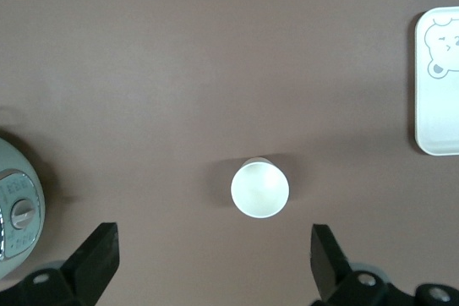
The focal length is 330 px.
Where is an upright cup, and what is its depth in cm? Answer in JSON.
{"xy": [259, 188], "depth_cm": 44.9}
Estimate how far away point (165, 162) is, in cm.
52.4
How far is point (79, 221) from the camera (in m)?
0.54
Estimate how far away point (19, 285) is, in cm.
10.5
